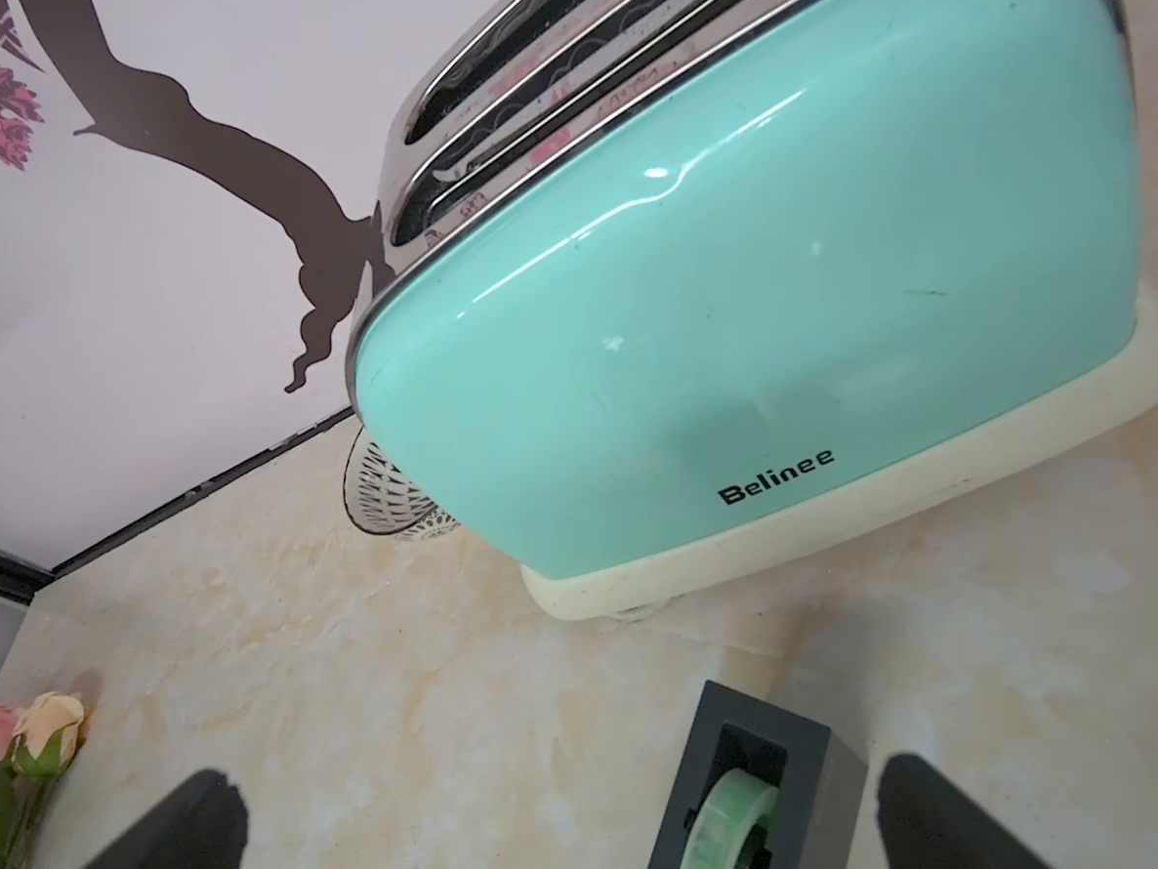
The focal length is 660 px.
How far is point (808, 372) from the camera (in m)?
0.215
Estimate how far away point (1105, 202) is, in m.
0.178
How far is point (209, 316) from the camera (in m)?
0.541
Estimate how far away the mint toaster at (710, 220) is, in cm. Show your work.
Physical span ~ 22.6 cm
Edge pixels: (349, 341), (1130, 81)
Span in pixels = sqrt((1130 - 349)**2 + (341 - 81)**2) = 823 px
Depth = focal length * physical span / span in pixels = 660 * 22.6 / 823 = 18.1 cm
